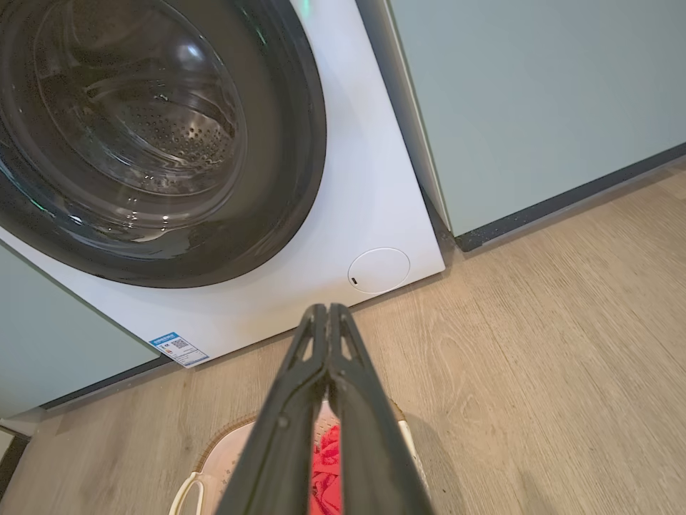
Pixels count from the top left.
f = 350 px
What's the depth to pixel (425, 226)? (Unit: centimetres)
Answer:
Roughly 58.7 centimetres.
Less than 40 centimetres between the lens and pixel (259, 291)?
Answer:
Nope.
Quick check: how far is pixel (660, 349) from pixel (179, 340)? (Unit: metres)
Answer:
Best guess: 0.790 metres.
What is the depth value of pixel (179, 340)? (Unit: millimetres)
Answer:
Depth: 705 millimetres.
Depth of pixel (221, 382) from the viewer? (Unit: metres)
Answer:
Its depth is about 0.740 metres.
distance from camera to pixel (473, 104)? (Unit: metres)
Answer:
I'd say 0.479 metres.
